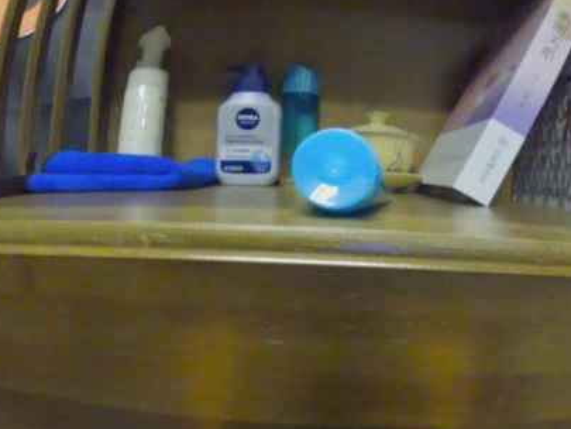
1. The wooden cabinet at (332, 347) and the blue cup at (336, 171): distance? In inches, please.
Close to 2.7 inches.
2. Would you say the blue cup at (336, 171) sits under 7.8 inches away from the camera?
yes
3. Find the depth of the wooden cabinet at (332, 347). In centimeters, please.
The depth is 11.9 centimeters.
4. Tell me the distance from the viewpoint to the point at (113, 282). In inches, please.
About 4.8 inches from the camera.
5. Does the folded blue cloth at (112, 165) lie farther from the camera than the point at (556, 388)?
yes
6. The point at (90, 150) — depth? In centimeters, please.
46.7 centimeters.
